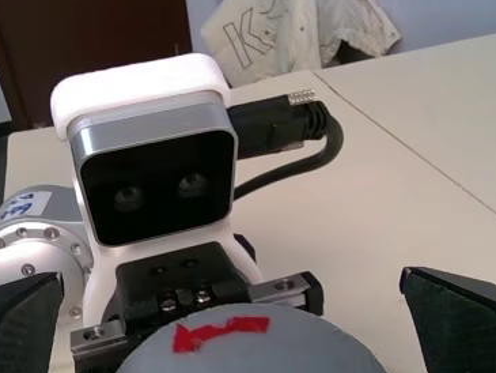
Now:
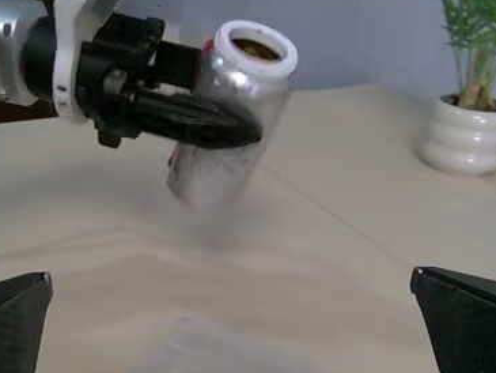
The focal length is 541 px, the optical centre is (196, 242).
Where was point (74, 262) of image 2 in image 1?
hidden
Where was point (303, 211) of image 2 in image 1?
[478, 232]
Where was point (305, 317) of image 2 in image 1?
out of view
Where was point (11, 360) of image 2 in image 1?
on the gripper
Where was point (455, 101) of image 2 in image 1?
out of view
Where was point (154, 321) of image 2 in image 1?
out of view
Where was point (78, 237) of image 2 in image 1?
hidden
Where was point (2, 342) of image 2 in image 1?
on the gripper
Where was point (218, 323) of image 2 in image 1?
out of view
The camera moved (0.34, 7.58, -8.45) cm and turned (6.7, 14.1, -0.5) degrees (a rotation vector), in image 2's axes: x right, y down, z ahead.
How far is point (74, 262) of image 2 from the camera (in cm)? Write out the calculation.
Same point in image 1: hidden, so can't triangulate
Depth ≈ 44.5 cm
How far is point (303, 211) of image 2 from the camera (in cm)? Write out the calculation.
Same point in image 1: (478, 232)
Lens distortion: small
Without the rotation = (478, 232) rotated by (-6.7, -14.1, 0.5) degrees = (326, 296)
Disparity in y = 296 - 211 = 85 px
Pixels from centre = 296 - 242 = 54 px
Depth = (focal length × move down - pixels from centre × move ahead) / disparity = (541 × 7.58 - 54 × (-8.45)) / 85 = (4100.78 - (-456.3)) / 85 = 4557.08 / 85 = 53.6 cm
